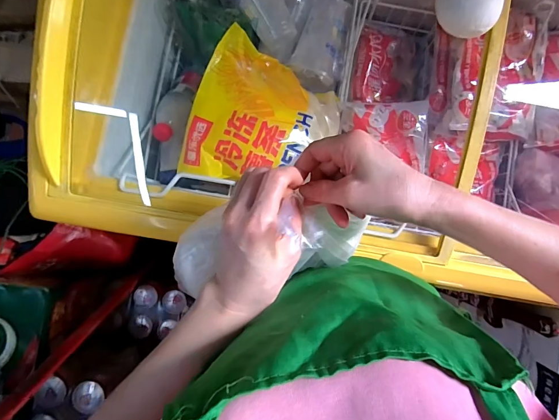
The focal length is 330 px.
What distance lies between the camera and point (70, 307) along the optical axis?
697mm

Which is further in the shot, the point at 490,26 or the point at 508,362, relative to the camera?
the point at 490,26

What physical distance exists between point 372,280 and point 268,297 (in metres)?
0.118

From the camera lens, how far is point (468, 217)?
0.803 ft

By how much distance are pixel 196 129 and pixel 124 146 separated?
0.437 feet

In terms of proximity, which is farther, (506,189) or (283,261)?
(506,189)

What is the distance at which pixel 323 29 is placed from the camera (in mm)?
600

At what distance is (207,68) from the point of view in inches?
22.40

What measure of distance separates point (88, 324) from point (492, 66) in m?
0.781

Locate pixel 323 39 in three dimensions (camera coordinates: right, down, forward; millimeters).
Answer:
(84, -318, 601)

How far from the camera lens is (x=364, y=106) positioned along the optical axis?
639 mm

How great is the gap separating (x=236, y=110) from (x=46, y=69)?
0.250 meters

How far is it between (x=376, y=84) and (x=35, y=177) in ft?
2.113

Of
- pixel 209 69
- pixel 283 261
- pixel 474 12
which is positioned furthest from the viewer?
pixel 209 69

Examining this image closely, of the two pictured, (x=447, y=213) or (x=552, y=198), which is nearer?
(x=447, y=213)

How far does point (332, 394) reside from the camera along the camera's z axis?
0.620ft

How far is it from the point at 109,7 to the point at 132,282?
54.3 centimetres

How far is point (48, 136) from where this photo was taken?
0.468m

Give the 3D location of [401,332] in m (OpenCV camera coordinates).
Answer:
(0.076, 0.076, 0.204)

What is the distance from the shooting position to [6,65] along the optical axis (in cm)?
60.1

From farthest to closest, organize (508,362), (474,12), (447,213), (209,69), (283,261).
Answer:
(209,69)
(474,12)
(283,261)
(447,213)
(508,362)

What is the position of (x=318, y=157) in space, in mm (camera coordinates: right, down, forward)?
(36, -48, 295)

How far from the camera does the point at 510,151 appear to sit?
0.644m
